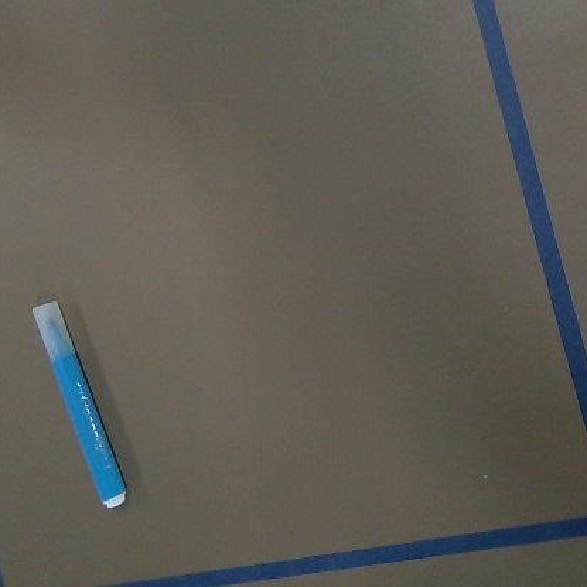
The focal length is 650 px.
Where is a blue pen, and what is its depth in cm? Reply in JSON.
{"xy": [50, 318], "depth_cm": 40.9}
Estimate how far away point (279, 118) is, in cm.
37.5
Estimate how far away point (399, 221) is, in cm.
35.9
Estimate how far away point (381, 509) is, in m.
0.368
